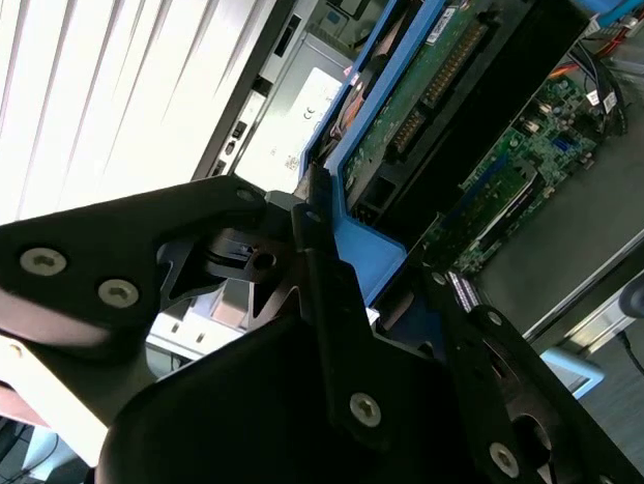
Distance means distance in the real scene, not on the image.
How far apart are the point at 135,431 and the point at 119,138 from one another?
1.579ft

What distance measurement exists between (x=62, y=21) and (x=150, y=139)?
0.14 m

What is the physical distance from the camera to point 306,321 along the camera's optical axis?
81mm

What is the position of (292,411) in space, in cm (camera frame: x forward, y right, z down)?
(6.5, -0.5, 2.7)

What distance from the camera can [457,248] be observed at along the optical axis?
446 millimetres

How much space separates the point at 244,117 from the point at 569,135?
358mm

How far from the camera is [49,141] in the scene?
18.37 inches

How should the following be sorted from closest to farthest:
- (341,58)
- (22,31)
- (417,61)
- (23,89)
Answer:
(417,61), (341,58), (22,31), (23,89)

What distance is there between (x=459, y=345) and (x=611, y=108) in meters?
0.38

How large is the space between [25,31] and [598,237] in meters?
0.59

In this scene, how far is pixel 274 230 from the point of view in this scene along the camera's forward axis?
0.11 meters

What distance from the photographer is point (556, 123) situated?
1.422 feet

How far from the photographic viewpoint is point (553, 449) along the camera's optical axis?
0.09m

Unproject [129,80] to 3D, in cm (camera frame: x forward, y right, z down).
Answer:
(43.3, -20.4, -17.2)

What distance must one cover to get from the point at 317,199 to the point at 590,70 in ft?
1.16

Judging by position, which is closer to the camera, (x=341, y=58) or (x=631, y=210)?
(x=341, y=58)

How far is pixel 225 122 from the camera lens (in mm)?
286

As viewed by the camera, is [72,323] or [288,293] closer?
[72,323]

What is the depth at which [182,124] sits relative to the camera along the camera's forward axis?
17.98 inches

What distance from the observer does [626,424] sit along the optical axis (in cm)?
203.0

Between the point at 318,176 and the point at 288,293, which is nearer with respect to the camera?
the point at 288,293

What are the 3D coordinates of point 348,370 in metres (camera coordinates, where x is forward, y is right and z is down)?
(0.070, 0.005, 0.022)

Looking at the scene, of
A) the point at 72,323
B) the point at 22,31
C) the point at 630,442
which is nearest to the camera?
the point at 72,323
